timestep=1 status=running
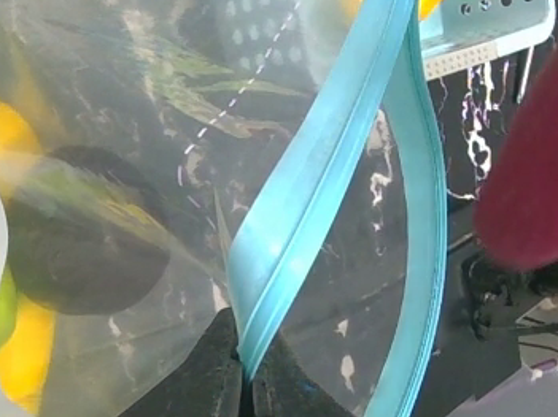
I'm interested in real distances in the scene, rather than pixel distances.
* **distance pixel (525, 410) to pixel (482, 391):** 2.8 inches
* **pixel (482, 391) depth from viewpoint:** 22.0 inches
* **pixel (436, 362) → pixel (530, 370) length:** 5.1 inches
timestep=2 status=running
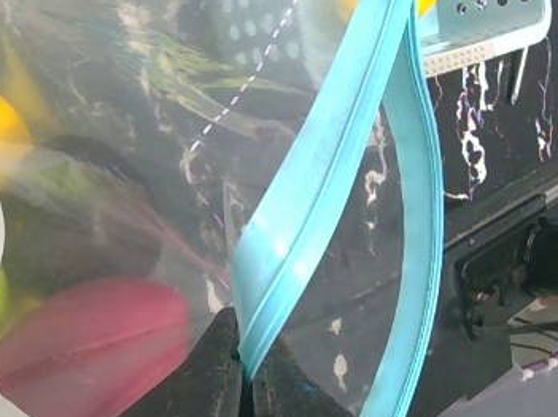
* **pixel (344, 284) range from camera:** 18.4 inches
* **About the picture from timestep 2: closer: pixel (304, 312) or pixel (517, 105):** Pixel (304, 312)
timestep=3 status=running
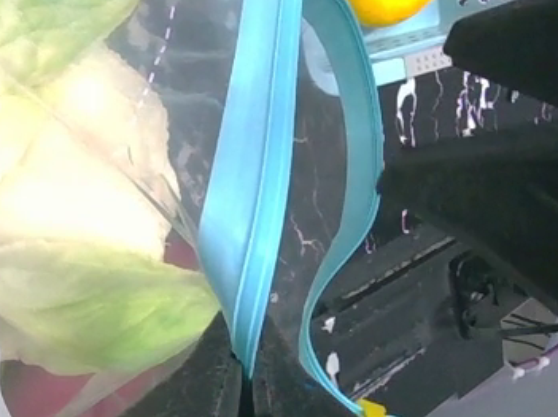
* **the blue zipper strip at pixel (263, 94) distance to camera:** 4.5 inches
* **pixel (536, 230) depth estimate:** 6.2 inches
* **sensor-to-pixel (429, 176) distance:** 6.4 inches
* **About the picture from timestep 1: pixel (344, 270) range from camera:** 17.7 inches
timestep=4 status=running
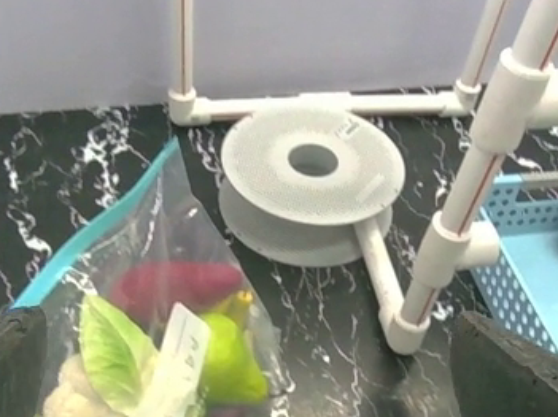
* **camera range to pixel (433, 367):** 25.7 inches
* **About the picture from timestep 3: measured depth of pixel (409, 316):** 20.1 inches
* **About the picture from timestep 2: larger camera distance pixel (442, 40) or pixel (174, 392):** Pixel (442, 40)
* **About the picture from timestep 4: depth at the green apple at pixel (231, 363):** 20.6 inches
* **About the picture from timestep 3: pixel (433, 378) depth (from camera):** 21.0 inches
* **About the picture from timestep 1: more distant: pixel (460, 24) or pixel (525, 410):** Pixel (525, 410)
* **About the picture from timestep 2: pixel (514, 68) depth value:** 22.4 inches
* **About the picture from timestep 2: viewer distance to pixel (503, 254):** 22.0 inches
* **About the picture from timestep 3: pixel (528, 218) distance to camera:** 6.2 inches
